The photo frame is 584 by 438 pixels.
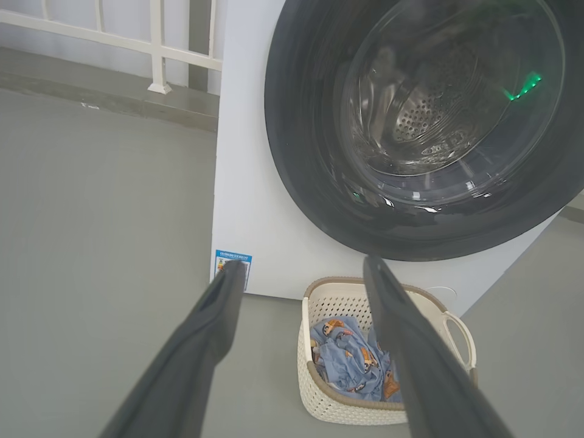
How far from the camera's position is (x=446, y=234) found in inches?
18.59

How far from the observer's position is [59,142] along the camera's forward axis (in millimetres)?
918

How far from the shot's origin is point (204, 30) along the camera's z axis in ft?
3.337

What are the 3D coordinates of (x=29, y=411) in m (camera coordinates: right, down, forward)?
(-0.358, 0.263, 0.421)

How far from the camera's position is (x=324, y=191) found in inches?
16.98

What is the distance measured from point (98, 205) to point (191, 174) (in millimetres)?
270

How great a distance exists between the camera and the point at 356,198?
44.8 centimetres

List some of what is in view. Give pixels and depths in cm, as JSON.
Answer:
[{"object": "door", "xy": [312, 182], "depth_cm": 42.1}, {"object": "basket", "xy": [324, 401], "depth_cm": 42.7}, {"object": "clothes", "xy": [347, 359], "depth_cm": 48.9}, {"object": "white railing", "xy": [157, 48], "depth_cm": 104.4}]

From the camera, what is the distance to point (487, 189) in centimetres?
45.2

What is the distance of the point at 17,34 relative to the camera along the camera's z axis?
1.092 m

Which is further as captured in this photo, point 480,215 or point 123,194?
point 123,194

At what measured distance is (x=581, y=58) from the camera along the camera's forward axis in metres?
0.319

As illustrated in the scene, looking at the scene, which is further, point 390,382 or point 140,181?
point 140,181

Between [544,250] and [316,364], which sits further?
[544,250]

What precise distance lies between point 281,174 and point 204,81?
94.3cm

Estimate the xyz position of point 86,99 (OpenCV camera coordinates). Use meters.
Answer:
(-0.737, -0.430, 1.107)

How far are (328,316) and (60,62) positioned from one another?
4.422 ft

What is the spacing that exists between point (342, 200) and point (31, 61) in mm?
1342
